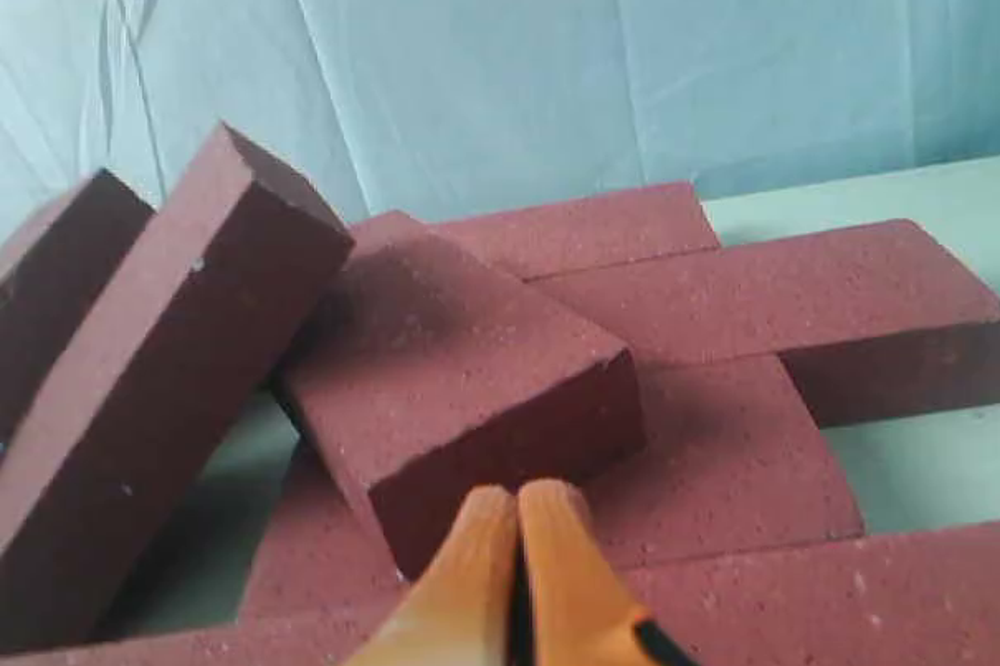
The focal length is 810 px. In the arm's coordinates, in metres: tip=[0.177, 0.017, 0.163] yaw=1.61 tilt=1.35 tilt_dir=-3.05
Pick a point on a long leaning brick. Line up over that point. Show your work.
Long leaning brick: pixel (166, 382)
Spot straight below the gripper: below the picture
Offset right in the picture: about -0.162 m
Offset up in the picture: about 0.182 m
Picture right, in the arm's axes = (cos(yaw), sin(yaw)) = (cos(1.61), sin(1.61)) = (-0.039, 0.999)
Picture up, in the arm's axes = (-sin(yaw), cos(yaw)) = (-0.999, -0.039)
Move = offset right * picture right + offset up * picture up = -0.162 * (-0.039, 0.999) + 0.182 * (-0.999, -0.039) = (-0.176, -0.169) m
Target = tip + move = (0.177, 0.017) + (-0.176, -0.169) = (0.001, -0.152) m
Distance to move = sqrt((-0.176)^2 + (-0.169)^2) = 0.244 m
Lined up before the move (within 0.02 m)? 0.244 >= 0.02, so no
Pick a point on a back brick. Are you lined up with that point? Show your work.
Back brick: pixel (580, 232)
Spot straight below the gripper: below the picture
Offset right in the picture: about 0.008 m
Offset up in the picture: about 0.405 m
Picture right, in the arm's axes = (cos(yaw), sin(yaw)) = (cos(1.61), sin(1.61)) = (-0.039, 0.999)
Picture up, in the arm's axes = (-sin(yaw), cos(yaw)) = (-0.999, -0.039)
Move = offset right * picture right + offset up * picture up = 0.008 * (-0.039, 0.999) + 0.405 * (-0.999, -0.039) = (-0.405, -0.008) m
Target = tip + move = (0.177, 0.017) + (-0.405, -0.008) = (-0.228, 0.009) m
Distance to move = sqrt((-0.405)^2 + (-0.008)^2) = 0.405 m
Lined up (within 0.02 m)? 0.405 >= 0.02, so no
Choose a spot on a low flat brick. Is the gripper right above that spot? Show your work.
Low flat brick: pixel (728, 447)
Spot straight below the gripper: below the picture
Offset right in the picture: about 0.056 m
Offset up in the picture: about 0.170 m
Picture right, in the arm's axes = (cos(yaw), sin(yaw)) = (cos(1.61), sin(1.61)) = (-0.039, 0.999)
Picture up, in the arm's axes = (-sin(yaw), cos(yaw)) = (-0.999, -0.039)
Move = offset right * picture right + offset up * picture up = 0.056 * (-0.039, 0.999) + 0.170 * (-0.999, -0.039) = (-0.172, 0.049) m
Target = tip + move = (0.177, 0.017) + (-0.172, 0.049) = (0.005, 0.066) m
Distance to move = sqrt((-0.172)^2 + 0.049^2) = 0.179 m
Lined up (within 0.02 m)? 0.179 >= 0.02, so no
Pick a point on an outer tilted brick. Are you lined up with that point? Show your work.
Outer tilted brick: pixel (50, 266)
Spot straight below the gripper: below the picture
Offset right in the picture: about -0.279 m
Offset up in the picture: about 0.315 m
Picture right, in the arm's axes = (cos(yaw), sin(yaw)) = (cos(1.61), sin(1.61)) = (-0.039, 0.999)
Picture up, in the arm's axes = (-sin(yaw), cos(yaw)) = (-0.999, -0.039)
Move = offset right * picture right + offset up * picture up = -0.279 * (-0.039, 0.999) + 0.315 * (-0.999, -0.039) = (-0.304, -0.291) m
Target = tip + move = (0.177, 0.017) + (-0.304, -0.291) = (-0.127, -0.274) m
Distance to move = sqrt((-0.304)^2 + (-0.291)^2) = 0.421 m
Lined up (within 0.02 m)? 0.421 >= 0.02, so no
